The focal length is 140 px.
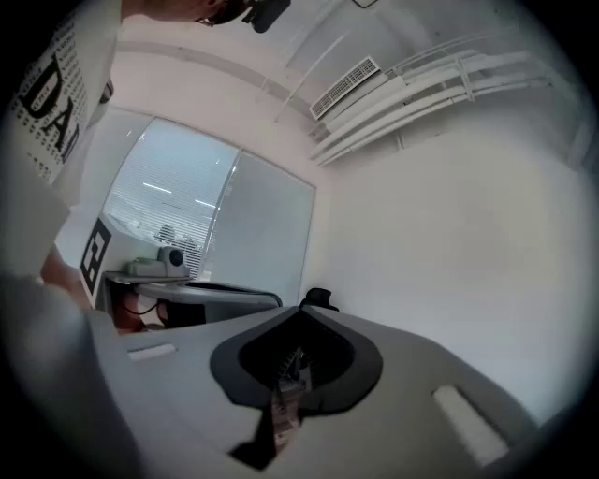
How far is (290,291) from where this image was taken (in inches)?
68.22

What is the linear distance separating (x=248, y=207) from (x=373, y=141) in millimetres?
2018

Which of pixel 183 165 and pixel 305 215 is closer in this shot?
pixel 183 165

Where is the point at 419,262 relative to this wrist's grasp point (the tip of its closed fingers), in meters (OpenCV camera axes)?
(1.074, 0.173, 0.927)

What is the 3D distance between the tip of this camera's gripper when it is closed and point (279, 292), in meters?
1.684

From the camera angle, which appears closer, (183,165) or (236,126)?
(183,165)

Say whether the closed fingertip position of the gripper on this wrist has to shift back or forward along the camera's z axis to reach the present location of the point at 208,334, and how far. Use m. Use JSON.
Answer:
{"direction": "back", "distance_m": 0.047}

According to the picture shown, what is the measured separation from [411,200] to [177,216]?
233.9cm

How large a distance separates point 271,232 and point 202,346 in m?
1.644

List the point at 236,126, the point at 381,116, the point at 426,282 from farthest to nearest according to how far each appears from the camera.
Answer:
the point at 236,126 > the point at 381,116 > the point at 426,282

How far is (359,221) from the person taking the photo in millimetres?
1696

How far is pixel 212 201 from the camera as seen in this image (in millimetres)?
1321

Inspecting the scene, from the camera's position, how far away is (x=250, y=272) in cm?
148.2

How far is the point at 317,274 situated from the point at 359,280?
646mm

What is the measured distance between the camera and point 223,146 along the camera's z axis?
1.391 metres

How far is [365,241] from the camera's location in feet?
5.128

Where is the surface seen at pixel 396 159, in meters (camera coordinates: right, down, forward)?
(1.165, -0.946, 1.395)

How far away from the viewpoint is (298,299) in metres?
1.782

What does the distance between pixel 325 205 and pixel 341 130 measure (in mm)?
1086

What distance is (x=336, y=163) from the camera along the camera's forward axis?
91.96 inches

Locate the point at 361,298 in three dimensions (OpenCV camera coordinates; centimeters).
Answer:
(67.3, 67.8, 140.8)

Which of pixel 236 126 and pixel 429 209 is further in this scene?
pixel 236 126

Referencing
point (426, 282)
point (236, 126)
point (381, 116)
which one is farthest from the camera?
point (236, 126)

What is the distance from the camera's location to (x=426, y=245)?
1013mm

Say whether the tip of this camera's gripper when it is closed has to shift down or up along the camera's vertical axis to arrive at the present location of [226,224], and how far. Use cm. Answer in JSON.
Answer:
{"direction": "up", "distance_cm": 18.2}

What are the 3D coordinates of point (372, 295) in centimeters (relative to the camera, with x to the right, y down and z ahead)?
(75.2, 61.0, 133.2)

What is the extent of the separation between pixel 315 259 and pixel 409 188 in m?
1.458
